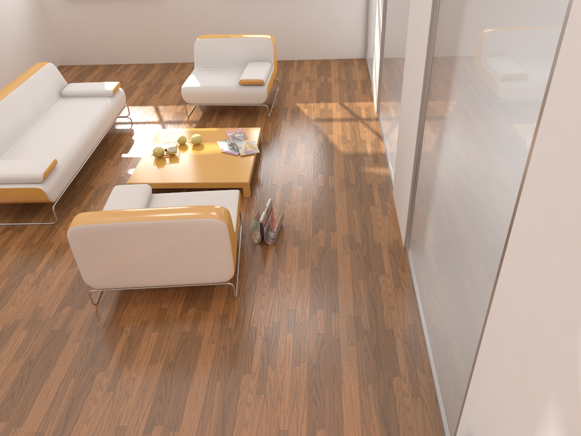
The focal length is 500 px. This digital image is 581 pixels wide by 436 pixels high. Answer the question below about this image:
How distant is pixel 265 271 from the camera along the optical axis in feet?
11.1

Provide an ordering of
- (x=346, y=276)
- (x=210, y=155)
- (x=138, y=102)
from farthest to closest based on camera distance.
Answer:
1. (x=138, y=102)
2. (x=210, y=155)
3. (x=346, y=276)

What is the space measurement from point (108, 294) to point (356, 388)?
1704mm

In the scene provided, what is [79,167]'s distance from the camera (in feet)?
14.1

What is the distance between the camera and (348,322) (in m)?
2.99

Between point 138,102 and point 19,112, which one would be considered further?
point 138,102

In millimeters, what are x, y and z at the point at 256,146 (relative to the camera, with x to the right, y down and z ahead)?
(-307, -636, 4496)

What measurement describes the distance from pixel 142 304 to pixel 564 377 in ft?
8.39

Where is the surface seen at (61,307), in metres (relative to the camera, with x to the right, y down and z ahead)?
(-1.45, 0.57, 3.18)

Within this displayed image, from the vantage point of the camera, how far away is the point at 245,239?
3.68 meters

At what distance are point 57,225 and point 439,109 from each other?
2986mm

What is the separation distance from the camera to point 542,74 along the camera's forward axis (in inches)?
52.3

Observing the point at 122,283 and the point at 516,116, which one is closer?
the point at 516,116

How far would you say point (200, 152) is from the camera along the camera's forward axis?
4471 mm

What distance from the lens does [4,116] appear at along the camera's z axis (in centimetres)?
430

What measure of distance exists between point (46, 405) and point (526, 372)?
233cm

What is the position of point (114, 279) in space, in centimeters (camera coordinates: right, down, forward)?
(-105, 36, 301)

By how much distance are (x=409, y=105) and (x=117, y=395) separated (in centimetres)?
245

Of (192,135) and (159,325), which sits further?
(192,135)

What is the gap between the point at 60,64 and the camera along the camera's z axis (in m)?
7.08

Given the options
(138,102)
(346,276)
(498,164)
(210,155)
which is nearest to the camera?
(498,164)

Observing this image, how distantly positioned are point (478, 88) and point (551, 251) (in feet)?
2.81

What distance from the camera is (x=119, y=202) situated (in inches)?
132
